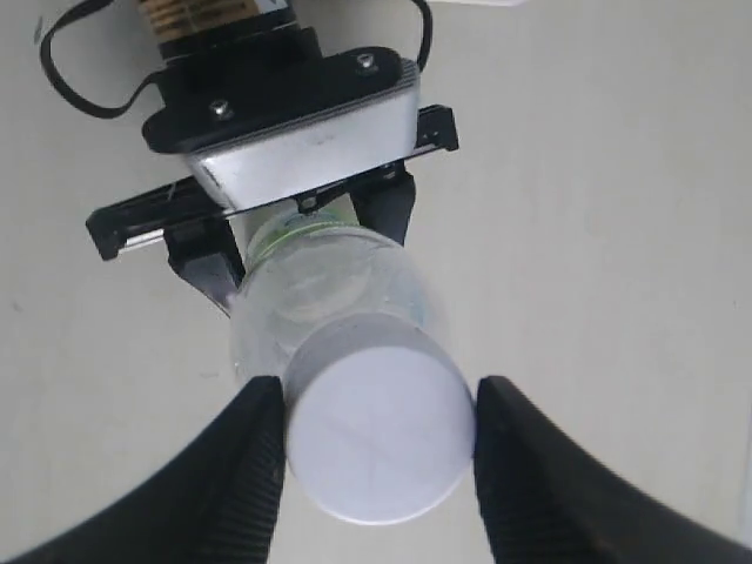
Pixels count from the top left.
Prompt: How long is a straight line from the fingertips to the white bottle cap located at (376, 424)? Give it in metres.
Response: 0.023 meters

